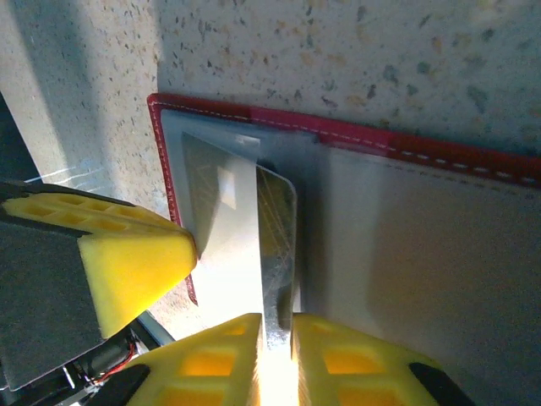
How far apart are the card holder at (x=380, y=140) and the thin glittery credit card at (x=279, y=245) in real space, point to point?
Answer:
about 0.041 m
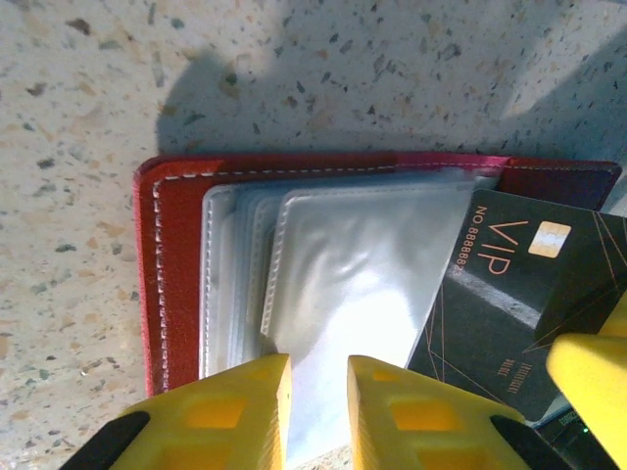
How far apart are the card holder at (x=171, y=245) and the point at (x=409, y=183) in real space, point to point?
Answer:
about 0.053 m
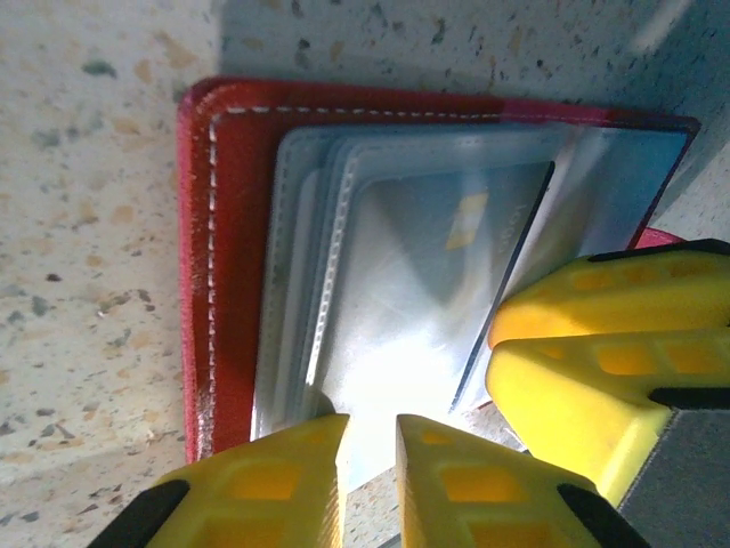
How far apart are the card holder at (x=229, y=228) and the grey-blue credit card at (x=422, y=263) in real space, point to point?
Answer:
about 0.037 m
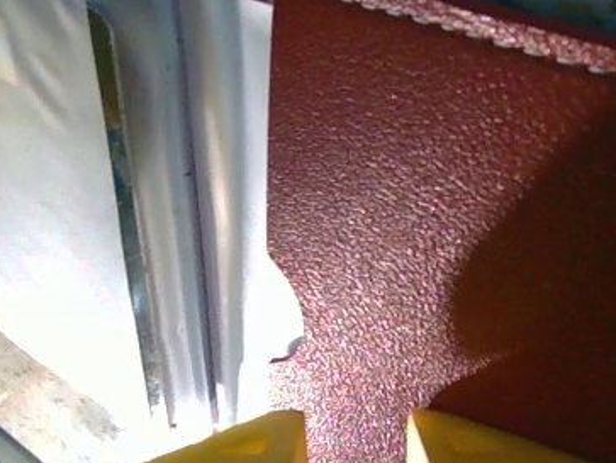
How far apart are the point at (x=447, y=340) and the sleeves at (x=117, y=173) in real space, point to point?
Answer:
about 0.054 m
